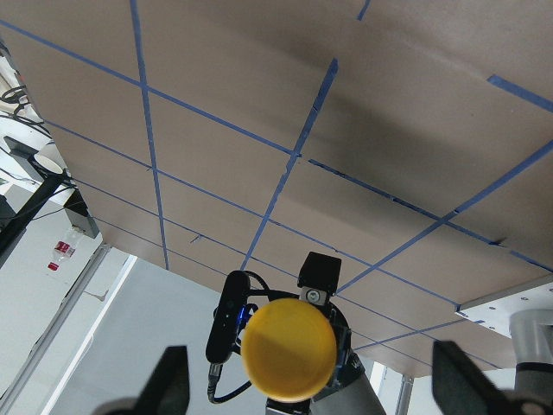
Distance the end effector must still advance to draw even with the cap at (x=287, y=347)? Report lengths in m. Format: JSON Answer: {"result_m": 0.018}
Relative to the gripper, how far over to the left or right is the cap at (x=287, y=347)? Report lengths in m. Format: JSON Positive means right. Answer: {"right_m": -0.008}
